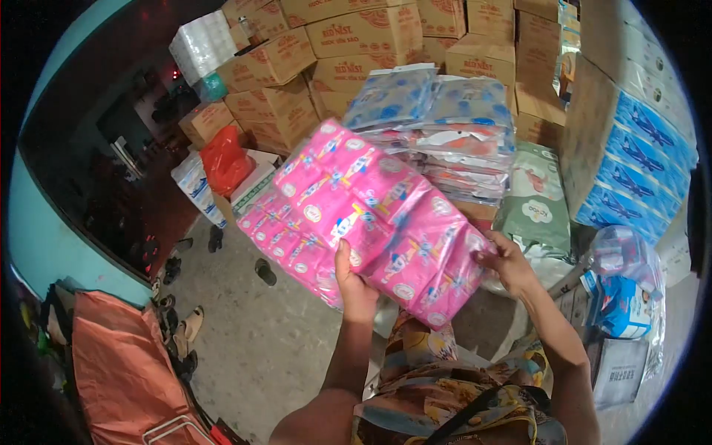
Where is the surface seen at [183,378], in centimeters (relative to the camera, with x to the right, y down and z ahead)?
(-115.3, 103.5, 87.1)

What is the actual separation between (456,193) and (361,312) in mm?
424

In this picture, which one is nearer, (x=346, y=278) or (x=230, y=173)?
(x=346, y=278)

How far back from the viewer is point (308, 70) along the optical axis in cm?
105.4

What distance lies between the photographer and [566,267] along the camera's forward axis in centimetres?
53.1

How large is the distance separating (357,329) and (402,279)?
0.116 m

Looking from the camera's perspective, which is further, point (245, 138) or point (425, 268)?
point (245, 138)

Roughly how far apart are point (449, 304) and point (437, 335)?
219 millimetres

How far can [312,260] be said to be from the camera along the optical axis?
0.504 metres

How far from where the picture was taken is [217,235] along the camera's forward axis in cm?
159.9

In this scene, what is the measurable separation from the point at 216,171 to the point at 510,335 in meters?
1.802

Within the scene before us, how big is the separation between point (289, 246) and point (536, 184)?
2.532 ft

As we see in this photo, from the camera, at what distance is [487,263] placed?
32.4cm

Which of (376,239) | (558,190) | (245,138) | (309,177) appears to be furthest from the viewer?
(245,138)

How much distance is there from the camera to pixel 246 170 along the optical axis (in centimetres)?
115.0

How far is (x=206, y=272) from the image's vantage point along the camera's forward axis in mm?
1481

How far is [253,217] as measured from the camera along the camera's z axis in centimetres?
63.7

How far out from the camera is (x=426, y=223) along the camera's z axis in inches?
12.94

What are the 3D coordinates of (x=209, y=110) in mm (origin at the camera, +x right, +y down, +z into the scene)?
(-1029, -758, 1183)

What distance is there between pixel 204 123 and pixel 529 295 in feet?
5.866

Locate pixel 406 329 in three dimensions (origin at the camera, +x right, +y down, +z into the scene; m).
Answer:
(0.117, 0.271, 0.513)

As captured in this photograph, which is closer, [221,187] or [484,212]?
[484,212]

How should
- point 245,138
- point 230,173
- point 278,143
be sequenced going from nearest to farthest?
point 230,173 → point 278,143 → point 245,138
